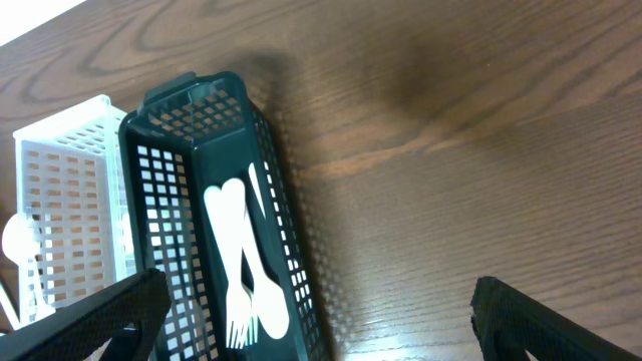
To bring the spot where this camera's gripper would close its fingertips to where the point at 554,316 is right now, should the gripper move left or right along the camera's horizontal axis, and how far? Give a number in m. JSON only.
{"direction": "right", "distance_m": 0.051}

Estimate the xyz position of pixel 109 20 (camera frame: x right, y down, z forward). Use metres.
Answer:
(-0.277, -0.211, 0.429)

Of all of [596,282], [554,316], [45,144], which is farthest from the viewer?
[45,144]

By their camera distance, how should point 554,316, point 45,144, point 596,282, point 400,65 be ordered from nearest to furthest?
point 554,316, point 596,282, point 400,65, point 45,144

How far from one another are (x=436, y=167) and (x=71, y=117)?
1.124ft

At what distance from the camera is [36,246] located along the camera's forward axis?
1.015 ft

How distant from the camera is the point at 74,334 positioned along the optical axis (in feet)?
0.208

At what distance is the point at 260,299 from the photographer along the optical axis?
303mm

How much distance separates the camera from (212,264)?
0.328 metres

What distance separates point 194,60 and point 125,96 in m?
0.104

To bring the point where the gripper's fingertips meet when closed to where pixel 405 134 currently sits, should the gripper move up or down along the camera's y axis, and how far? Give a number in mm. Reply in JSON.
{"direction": "up", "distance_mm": 75}

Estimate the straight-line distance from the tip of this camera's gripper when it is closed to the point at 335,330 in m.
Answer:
0.224

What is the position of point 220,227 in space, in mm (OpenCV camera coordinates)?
(-97, 48, 324)

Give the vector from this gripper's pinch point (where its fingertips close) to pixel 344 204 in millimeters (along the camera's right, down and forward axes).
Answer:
(25, -11, 212)

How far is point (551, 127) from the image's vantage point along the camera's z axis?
26.5cm

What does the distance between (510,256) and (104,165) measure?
1.436ft

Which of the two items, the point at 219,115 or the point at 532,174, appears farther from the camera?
the point at 219,115

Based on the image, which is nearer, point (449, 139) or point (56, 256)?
point (449, 139)

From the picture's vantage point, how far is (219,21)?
37.8 cm

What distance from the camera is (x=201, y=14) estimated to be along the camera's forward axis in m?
0.387

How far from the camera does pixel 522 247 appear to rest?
26.0 cm

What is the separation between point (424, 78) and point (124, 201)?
0.290m

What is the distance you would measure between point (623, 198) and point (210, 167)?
0.363m

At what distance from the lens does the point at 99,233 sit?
36.7 centimetres

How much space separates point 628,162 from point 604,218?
1.81 inches

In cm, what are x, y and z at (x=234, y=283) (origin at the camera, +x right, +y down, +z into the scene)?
(-8.0, 10.0, 31.1)

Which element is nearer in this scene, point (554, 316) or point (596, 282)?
point (554, 316)
